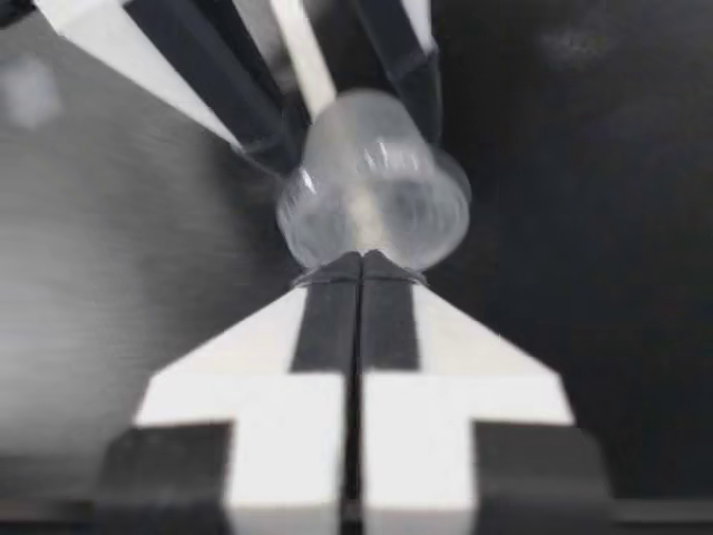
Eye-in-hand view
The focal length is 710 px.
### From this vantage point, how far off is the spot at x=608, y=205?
Approximately 8.4 inches

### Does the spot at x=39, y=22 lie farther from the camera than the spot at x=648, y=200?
Yep

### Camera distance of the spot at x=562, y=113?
Approximately 8.6 inches

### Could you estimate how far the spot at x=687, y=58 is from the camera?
Approximately 8.3 inches

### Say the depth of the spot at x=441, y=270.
Approximately 8.9 inches

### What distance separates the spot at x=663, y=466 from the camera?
Approximately 8.0 inches

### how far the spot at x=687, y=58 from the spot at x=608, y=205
Approximately 1.9 inches

